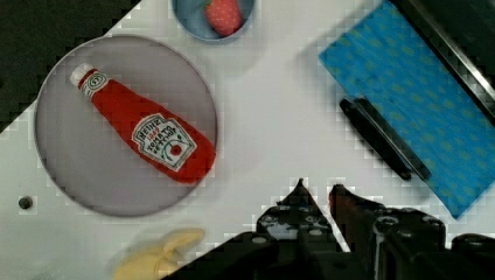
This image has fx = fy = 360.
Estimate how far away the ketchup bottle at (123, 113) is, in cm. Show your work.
Physical span ≈ 22.4 cm
Endpoints: (70, 78), (208, 169)
Apparent span = √((208 − 70)² + (169 − 78)²) = 165 px
Distance from the camera = focal length × physical span / apparent span = 360 × 22.4 / 165 = 48.9 cm
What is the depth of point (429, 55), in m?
0.503
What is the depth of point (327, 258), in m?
0.087
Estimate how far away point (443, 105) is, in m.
0.500
